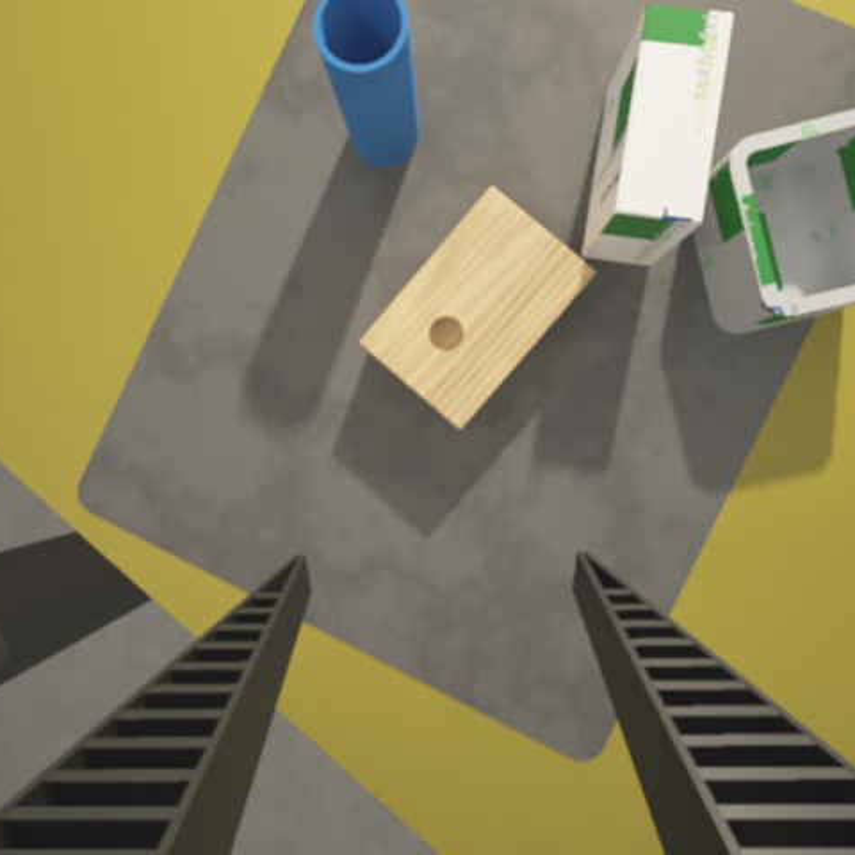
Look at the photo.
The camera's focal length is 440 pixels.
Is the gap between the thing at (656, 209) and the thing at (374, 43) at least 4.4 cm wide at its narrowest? Yes
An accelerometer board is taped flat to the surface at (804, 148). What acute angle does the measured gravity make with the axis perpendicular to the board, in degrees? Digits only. 90
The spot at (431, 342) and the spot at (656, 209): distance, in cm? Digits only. 10.4
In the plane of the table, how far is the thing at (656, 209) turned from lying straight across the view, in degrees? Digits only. 81
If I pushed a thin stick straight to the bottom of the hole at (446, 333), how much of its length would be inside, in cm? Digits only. 0.7
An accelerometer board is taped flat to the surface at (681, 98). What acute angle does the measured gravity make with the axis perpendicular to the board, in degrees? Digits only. 0
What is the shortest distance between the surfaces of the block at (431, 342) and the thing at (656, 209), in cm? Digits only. 1.2
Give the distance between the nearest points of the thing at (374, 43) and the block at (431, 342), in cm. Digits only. 4.8
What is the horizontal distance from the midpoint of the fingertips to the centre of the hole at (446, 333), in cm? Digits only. 8.3
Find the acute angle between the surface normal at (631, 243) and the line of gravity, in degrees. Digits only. 90
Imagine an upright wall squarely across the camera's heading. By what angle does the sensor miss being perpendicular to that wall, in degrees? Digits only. 3
